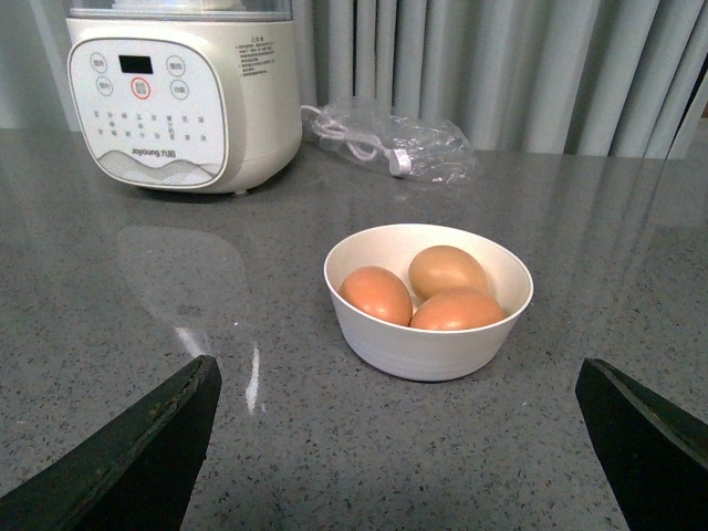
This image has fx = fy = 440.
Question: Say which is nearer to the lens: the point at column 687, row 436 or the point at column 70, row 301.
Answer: The point at column 687, row 436.

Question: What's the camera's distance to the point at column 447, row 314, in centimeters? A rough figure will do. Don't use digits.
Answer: Twenty-three centimetres.

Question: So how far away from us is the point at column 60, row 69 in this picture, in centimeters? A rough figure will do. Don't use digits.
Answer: Sixty-five centimetres.

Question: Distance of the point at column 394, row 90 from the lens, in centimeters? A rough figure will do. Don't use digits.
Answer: Sixty-three centimetres.

